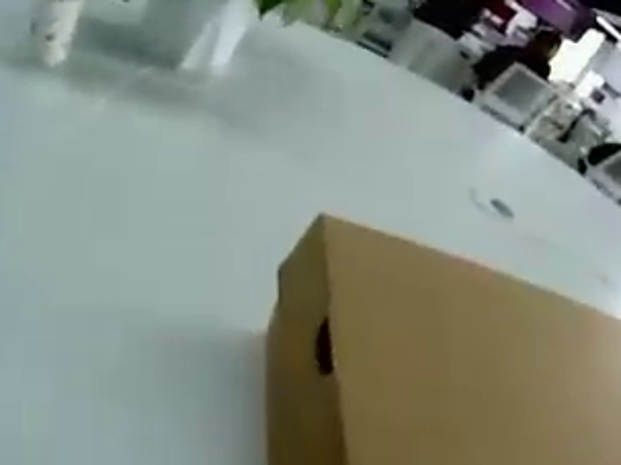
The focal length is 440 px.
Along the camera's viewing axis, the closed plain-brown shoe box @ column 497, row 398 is 5 inches out.
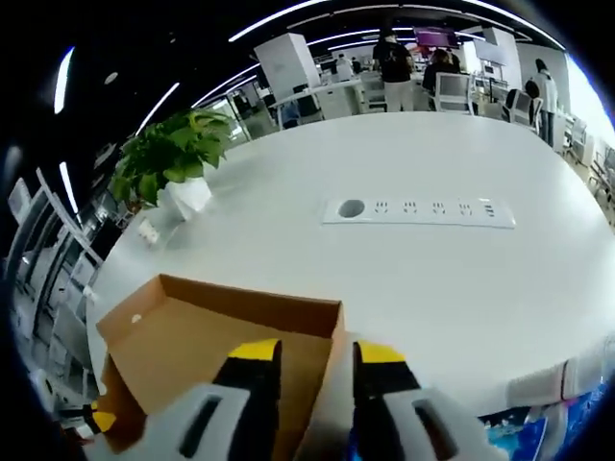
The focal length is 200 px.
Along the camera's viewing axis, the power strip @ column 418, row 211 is 10 inches out.
